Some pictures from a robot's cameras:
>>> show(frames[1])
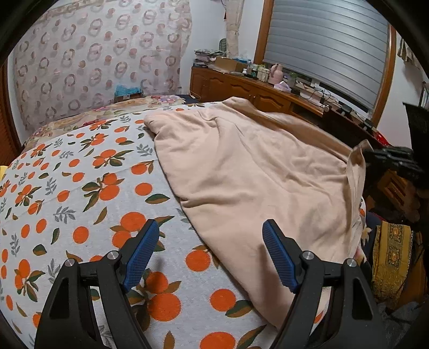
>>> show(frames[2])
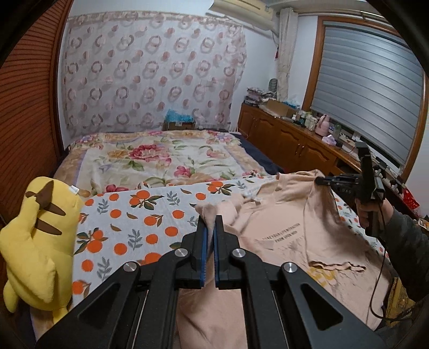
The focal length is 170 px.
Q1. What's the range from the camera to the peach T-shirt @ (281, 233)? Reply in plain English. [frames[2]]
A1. Close to 10.7 inches.

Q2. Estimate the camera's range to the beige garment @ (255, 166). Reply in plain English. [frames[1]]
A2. The camera is 8.5 inches from the beige garment @ (255, 166).

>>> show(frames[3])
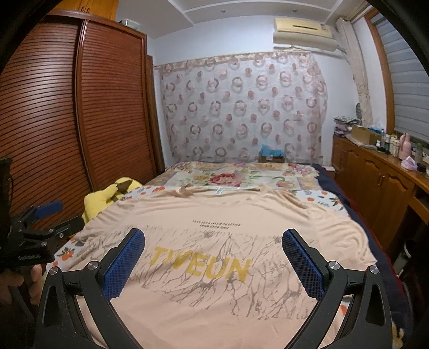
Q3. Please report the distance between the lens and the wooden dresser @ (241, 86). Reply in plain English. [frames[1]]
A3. It's about 55.5 inches away.

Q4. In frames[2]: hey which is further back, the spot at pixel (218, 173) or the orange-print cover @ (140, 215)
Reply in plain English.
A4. My answer is the spot at pixel (218, 173).

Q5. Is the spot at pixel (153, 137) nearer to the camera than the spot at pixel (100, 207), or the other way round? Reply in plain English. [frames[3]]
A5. I'd say the spot at pixel (100, 207).

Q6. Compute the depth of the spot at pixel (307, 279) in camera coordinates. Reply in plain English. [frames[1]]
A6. That's 2.1 inches.

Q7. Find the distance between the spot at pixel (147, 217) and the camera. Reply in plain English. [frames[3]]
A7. Its depth is about 15.5 inches.

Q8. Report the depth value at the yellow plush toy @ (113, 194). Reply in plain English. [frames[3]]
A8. The yellow plush toy @ (113, 194) sits about 26.1 inches away.

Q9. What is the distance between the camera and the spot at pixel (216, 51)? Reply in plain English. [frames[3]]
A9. Around 66.9 inches.

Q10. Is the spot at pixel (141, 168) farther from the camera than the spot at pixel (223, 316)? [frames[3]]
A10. yes

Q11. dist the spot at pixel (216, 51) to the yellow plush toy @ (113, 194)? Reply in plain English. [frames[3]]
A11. Roughly 82.7 inches in a straight line.

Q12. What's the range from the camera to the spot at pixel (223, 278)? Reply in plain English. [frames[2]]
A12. About 2.6 inches.

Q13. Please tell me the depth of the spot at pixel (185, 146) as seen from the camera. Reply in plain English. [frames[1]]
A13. It's roughly 9.2 inches from the lens.

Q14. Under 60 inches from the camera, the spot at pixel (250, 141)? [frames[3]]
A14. no

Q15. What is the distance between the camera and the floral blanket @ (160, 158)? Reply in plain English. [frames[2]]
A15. Depth: 35.9 inches.

